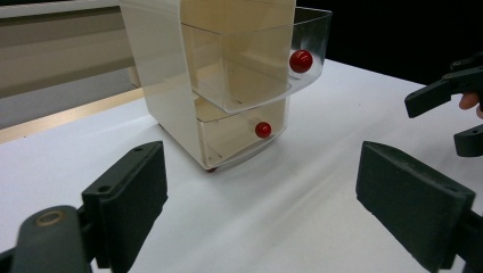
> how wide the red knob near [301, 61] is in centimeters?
1.7
